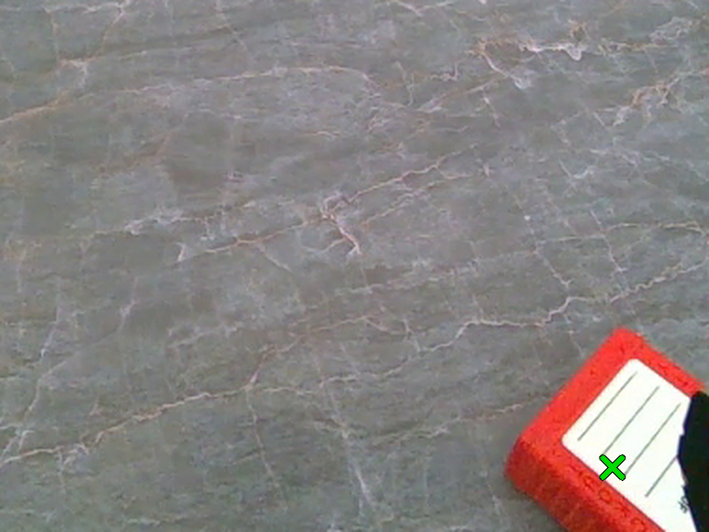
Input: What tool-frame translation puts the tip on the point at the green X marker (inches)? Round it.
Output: 2 inches right, then 2 inches down, then 1 inch forward
